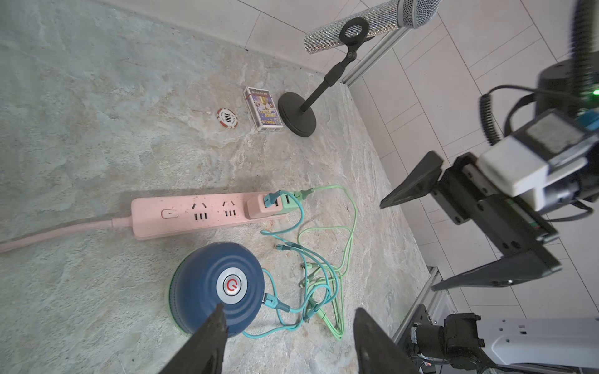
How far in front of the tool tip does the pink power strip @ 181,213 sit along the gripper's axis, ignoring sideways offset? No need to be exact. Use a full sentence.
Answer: The axial distance from the jaws to the pink power strip @ 181,213 is 16 cm.
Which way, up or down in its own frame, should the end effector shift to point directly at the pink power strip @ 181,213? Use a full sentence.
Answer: In gripper coordinates, pointing straight at the pink power strip @ 181,213 requires the gripper to move down.
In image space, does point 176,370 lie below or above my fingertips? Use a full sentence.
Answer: Point 176,370 appears below the fingertips in the camera image.
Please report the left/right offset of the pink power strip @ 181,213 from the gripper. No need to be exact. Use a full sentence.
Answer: In the left-right direction, the pink power strip @ 181,213 is displaced from the claw by 14 cm left.
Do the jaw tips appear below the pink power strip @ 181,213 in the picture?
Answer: Yes.
